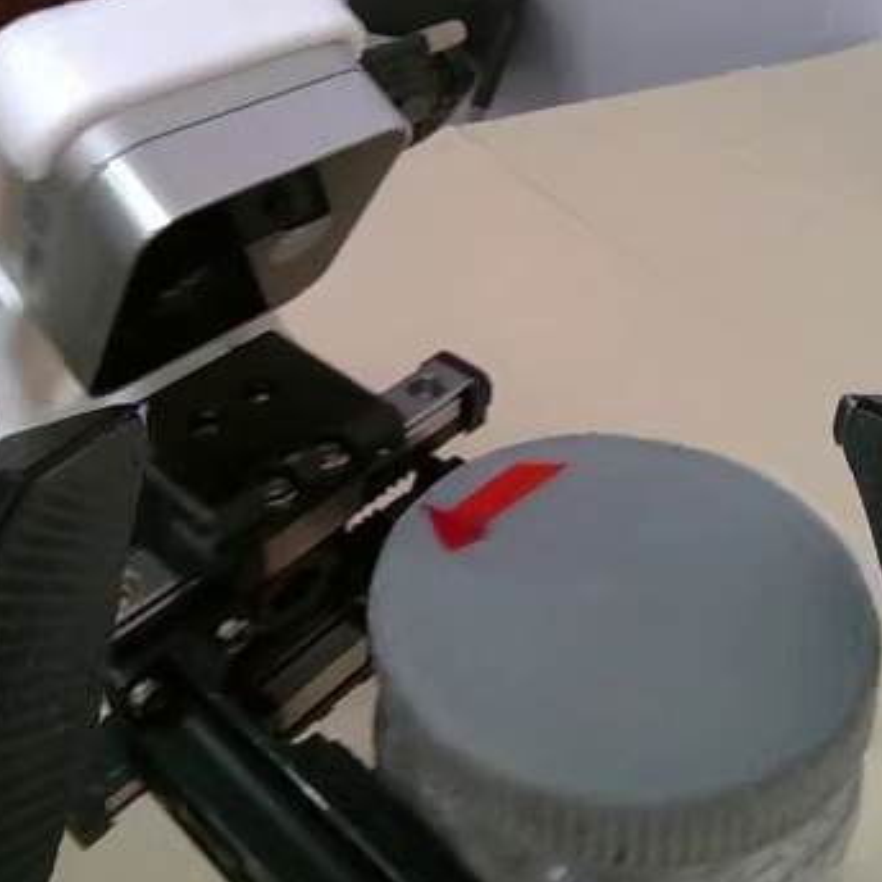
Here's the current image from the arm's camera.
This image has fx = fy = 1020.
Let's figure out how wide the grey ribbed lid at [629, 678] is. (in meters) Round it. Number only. 0.05
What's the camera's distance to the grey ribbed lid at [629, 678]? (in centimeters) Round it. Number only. 9
